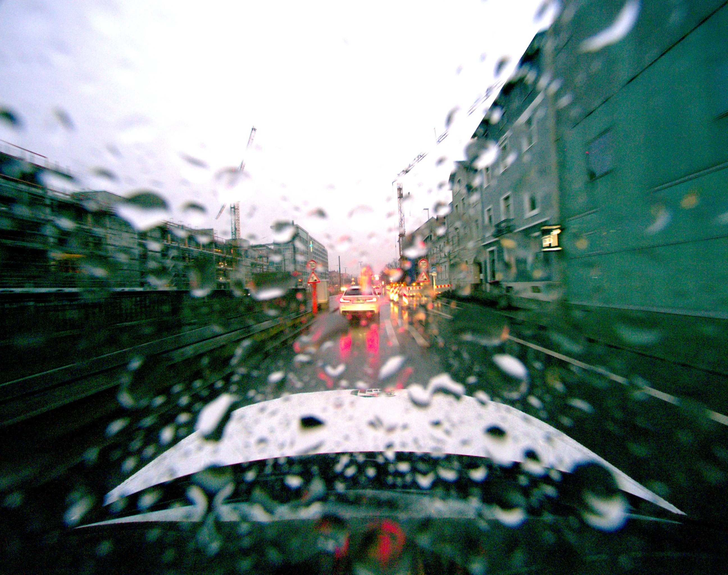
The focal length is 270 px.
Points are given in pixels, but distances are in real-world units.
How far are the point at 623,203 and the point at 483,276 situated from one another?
1507 centimetres

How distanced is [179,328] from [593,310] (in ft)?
47.5

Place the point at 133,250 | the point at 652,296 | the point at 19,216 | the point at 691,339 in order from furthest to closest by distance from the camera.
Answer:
the point at 133,250
the point at 19,216
the point at 652,296
the point at 691,339

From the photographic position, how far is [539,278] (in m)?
17.4

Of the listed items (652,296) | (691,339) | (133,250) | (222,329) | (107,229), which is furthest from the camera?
(133,250)

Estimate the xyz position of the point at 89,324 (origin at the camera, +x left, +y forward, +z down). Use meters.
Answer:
(3.02, 2.93, 0.41)

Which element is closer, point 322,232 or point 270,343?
point 270,343

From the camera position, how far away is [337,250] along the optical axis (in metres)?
16.1

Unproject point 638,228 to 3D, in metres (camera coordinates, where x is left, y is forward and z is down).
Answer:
(-10.74, 10.86, -2.26)

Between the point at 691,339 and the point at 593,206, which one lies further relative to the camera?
the point at 593,206

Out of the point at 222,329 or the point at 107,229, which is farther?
the point at 107,229

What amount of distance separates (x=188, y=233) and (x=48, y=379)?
3020 inches

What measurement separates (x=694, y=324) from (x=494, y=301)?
28.4 feet

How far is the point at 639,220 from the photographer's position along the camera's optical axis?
10.8m

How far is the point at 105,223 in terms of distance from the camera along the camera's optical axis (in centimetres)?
4637

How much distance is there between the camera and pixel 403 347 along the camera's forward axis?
16629 millimetres

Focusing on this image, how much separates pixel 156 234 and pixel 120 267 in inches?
432

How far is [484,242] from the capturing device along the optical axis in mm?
25515

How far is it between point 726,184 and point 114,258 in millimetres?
65972

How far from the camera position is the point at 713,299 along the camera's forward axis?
853 cm

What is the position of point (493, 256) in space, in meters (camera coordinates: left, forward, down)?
(-11.48, 25.09, -2.65)

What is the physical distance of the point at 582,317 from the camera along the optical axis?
9.96 meters

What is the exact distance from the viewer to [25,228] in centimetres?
3815
